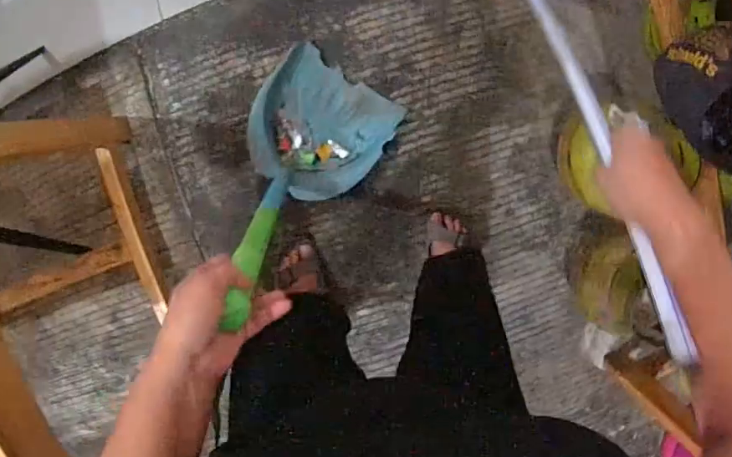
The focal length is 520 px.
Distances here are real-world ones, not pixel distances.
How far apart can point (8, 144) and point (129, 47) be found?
448 millimetres

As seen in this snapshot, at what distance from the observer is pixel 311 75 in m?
1.061

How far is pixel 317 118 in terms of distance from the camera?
1076mm

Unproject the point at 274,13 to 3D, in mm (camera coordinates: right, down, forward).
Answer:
(-212, -461, 1038)

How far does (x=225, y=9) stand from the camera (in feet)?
3.384

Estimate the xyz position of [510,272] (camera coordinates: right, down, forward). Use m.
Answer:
(0.338, 0.105, 1.176)

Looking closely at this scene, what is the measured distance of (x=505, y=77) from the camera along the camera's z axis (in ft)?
3.535

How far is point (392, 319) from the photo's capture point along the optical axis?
3.914 feet

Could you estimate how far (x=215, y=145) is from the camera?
1.097m

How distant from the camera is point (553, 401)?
122.3 centimetres

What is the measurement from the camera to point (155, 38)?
1048 mm

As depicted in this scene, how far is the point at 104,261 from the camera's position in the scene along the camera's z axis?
1037 millimetres

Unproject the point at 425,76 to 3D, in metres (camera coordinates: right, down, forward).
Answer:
(0.121, -0.327, 1.073)
